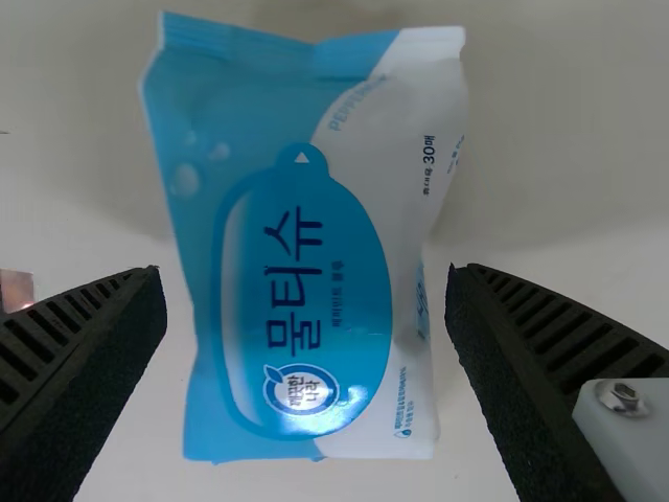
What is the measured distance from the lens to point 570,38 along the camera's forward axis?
13.7cm

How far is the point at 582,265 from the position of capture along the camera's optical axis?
0.155m

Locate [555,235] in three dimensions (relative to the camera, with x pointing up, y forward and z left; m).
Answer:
(0.005, 0.153, -0.083)

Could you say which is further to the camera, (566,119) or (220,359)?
(566,119)

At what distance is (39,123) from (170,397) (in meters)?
0.118

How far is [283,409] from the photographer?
0.374 ft

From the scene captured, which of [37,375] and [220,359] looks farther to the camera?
[220,359]

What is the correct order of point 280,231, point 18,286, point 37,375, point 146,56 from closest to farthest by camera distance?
point 37,375 → point 280,231 → point 146,56 → point 18,286

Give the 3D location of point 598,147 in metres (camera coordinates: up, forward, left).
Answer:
(0.037, 0.145, -0.094)

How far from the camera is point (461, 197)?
0.150 m

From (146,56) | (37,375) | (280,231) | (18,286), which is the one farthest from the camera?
(18,286)

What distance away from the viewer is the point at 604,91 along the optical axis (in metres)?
0.141

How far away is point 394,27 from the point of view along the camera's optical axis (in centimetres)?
13.7

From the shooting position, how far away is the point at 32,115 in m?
0.147

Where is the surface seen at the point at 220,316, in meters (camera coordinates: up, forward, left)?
(-0.017, 0.109, 0.031)

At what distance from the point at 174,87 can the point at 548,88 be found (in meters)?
0.122

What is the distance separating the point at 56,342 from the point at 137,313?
0.019m

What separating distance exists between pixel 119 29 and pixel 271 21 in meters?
0.052

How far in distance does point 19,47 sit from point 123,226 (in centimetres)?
6.9

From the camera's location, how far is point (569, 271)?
15.6 cm

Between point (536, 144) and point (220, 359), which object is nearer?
point (220, 359)

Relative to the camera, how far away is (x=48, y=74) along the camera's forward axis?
14.3 centimetres

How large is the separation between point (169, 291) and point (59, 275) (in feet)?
0.147
